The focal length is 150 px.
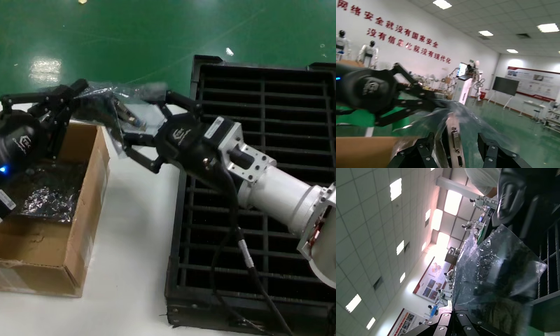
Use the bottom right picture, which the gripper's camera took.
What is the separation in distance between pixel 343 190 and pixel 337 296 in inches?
93.71

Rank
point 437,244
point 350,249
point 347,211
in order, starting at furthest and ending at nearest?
point 437,244 > point 350,249 > point 347,211

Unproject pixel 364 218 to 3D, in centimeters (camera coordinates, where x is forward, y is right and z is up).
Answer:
(301.1, -172.8, 69.0)

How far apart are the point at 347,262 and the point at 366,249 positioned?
548 millimetres

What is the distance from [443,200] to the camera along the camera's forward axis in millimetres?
6945

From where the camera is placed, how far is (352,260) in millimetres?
3228

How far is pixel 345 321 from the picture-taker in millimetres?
4156

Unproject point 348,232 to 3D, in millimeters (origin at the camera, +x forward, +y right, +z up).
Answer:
(2745, -1879, 374)

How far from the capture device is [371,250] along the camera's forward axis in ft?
12.395

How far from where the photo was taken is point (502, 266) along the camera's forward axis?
0.630ft

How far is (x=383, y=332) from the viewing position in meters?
6.295

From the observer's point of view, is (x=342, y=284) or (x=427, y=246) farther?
(x=427, y=246)

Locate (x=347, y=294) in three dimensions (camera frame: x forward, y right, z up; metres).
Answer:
(3.554, -2.468, -1.045)

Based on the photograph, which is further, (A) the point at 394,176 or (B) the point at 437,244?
(B) the point at 437,244

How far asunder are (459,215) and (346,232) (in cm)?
537.1

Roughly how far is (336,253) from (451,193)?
5.157 metres

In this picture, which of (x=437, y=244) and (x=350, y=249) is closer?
(x=350, y=249)

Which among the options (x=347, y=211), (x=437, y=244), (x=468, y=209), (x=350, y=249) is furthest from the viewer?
(x=437, y=244)

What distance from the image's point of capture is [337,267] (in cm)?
283.8

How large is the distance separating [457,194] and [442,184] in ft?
2.523

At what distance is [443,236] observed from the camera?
8200 mm

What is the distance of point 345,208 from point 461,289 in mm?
3004

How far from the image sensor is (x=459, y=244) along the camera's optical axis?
8237 mm
